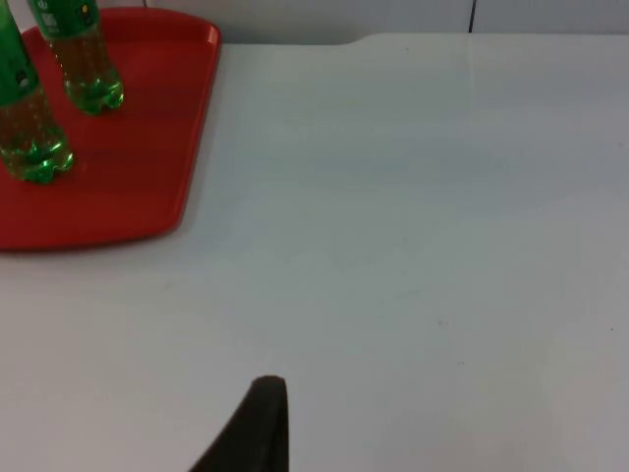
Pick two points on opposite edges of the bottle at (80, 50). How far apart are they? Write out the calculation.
Real size ≈ 5.0 cm
Opposite edges: (57, 60), (104, 41)
Size in pixels = sqrt((104 - 57)^2 + (60 - 41)^2) = 51 px
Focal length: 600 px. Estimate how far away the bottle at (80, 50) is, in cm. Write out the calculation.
Distance = focal length * real size / size in pixels = 600 * 5.0 / 51 = 58.8 cm
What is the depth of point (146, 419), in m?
0.420
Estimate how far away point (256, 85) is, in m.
0.674
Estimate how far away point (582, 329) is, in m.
0.446
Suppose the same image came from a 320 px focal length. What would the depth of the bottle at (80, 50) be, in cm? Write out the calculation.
Distance = focal length * real size / size in pixels = 320 * 5.0 / 51 = 31.4 cm
